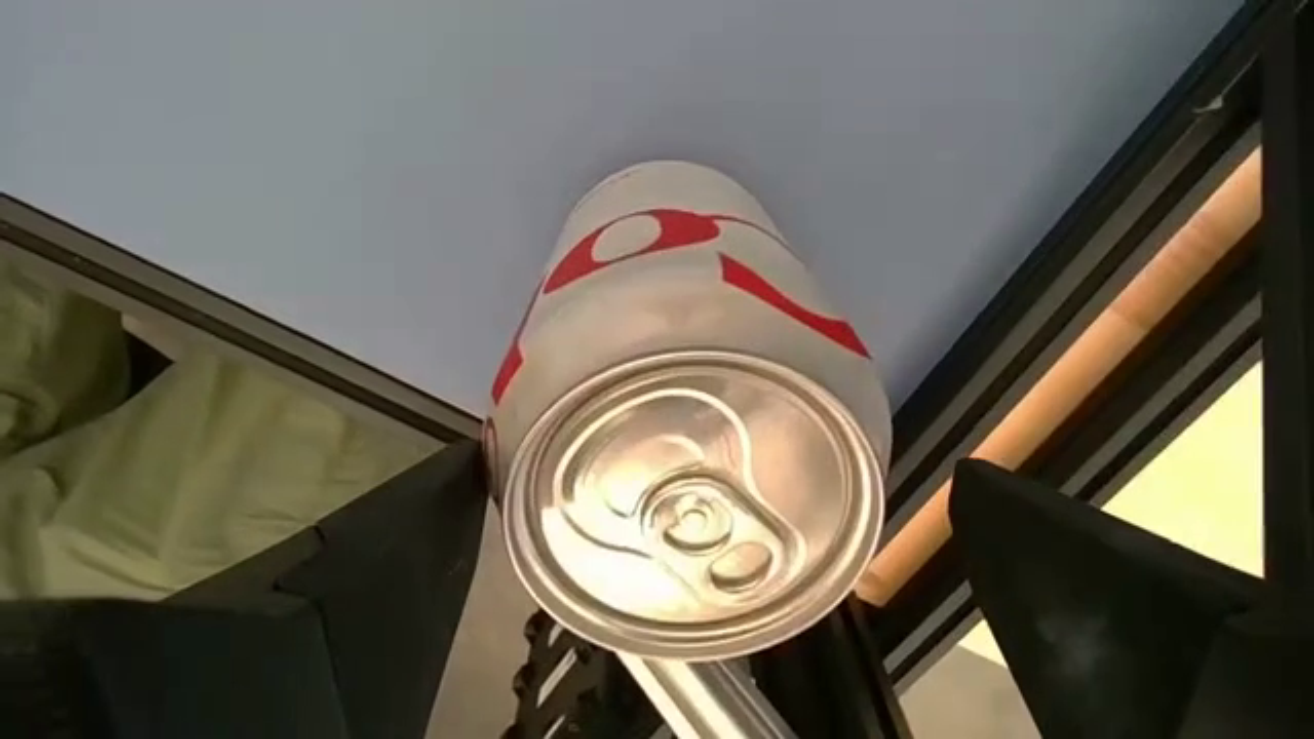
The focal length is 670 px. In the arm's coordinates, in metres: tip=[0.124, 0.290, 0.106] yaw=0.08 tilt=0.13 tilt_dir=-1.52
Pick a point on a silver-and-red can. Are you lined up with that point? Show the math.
Silver-and-red can: at (688, 452)
Going straight down, the gripper lands at: (728, 485)
Offset right in the picture: about -0.007 m
Offset up in the picture: about 0.014 m
Picture right, in the arm's axes = (cos(yaw), sin(yaw)) = (cos(0.08), sin(0.08)) = (0.997, 0.080)
Picture up, in the arm's axes = (-sin(yaw), cos(yaw)) = (-0.080, 0.997)
Move = offset right * picture right + offset up * picture up = -0.007 * (0.997, 0.080) + 0.014 * (-0.080, 0.997) = (-0.008, 0.013) m
New position = tip + move = (0.124, 0.290) + (-0.008, 0.013) = (0.116, 0.303) m
Distance to move = sqrt((-0.008)^2 + 0.013^2) = 0.015 m
Lined up (within 0.02 m)? 0.015 < 0.02, so yes
